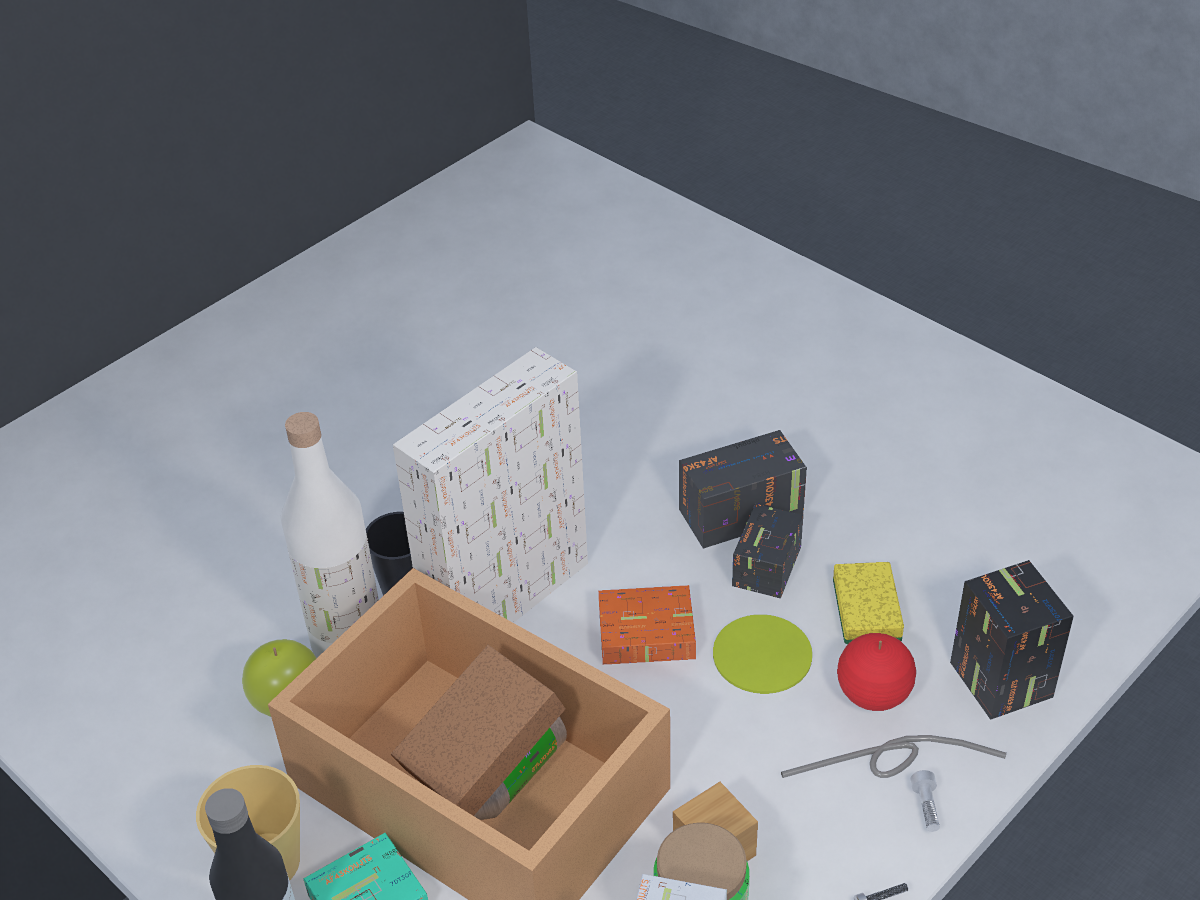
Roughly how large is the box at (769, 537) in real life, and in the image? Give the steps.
True span: about 9.0 cm
Edge pixels: (756, 591), (777, 509)
Span in the image = sqrt((777 - 756)^2 + (591 - 509)^2) = 85 px
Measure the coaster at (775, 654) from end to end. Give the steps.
True span: about 9.9 cm
Edge pixels: (713, 654), (812, 654)
Span in the image = 812 - 713 = 99 px
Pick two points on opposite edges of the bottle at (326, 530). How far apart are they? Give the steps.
True span: about 7.3 cm
Edge pixels: (286, 540), (363, 521)
Span in the image = sqrt((363 - 286)^2 + (540 - 521)^2) = 79 px
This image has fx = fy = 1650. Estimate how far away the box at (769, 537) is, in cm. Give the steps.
Depth = focal length * true span / span in the image = 1650 * 9.0 / 85 = 174.7 cm
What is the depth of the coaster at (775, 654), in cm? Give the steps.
Depth = focal length * true span / span in the image = 1650 * 9.9 / 99 = 165.0 cm
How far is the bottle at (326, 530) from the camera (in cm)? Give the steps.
Depth = focal length * true span / span in the image = 1650 * 7.3 / 79 = 152.5 cm
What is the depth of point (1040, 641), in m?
1.524
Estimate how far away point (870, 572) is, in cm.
169.4
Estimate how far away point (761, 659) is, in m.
1.642
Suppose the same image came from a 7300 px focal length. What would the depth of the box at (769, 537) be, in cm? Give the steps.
Depth = focal length * true span / span in the image = 7300 * 9.0 / 85 = 772.9 cm
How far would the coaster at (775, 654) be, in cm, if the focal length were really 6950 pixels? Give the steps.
Depth = focal length * true span / span in the image = 6950 * 9.9 / 99 = 695.0 cm
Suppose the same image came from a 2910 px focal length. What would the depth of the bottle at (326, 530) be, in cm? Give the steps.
Depth = focal length * true span / span in the image = 2910 * 7.3 / 79 = 268.9 cm
